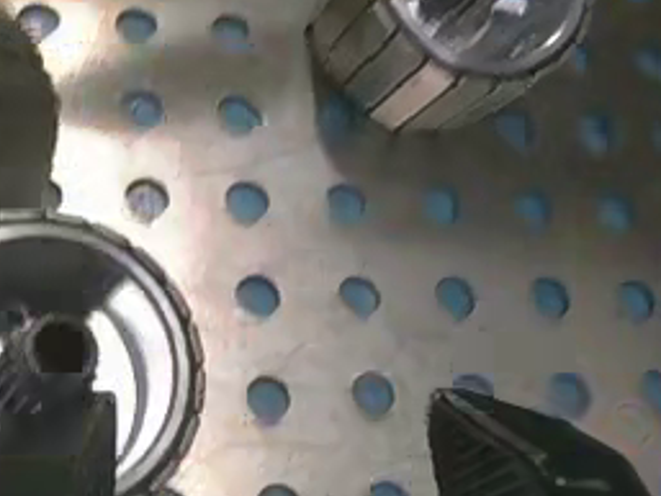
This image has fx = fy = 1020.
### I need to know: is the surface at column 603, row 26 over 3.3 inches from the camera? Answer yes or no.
Yes.

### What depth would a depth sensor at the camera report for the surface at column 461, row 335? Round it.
Its depth is about 6 inches.

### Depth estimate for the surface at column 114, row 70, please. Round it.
About 6 inches from the camera.

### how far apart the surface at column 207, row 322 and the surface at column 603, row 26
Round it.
Roughly 3 inches.

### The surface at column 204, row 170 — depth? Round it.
That's 6 inches.

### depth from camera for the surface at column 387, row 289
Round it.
That's 6 inches.

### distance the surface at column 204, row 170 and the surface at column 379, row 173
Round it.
About 1 inch apart.

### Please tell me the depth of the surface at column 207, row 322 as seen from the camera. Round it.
5 inches from the camera.

